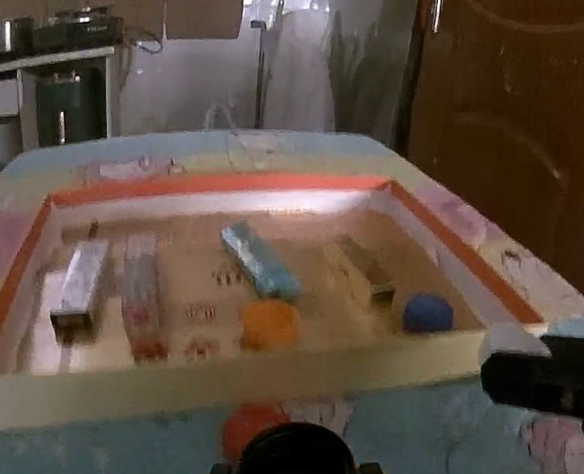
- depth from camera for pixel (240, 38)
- ~205 cm.
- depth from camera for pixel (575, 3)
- ~62 cm.
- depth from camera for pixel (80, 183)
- ~48 cm.
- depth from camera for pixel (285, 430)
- ~12 cm.
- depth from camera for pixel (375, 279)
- ~28 cm.
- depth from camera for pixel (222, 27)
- ~202 cm.
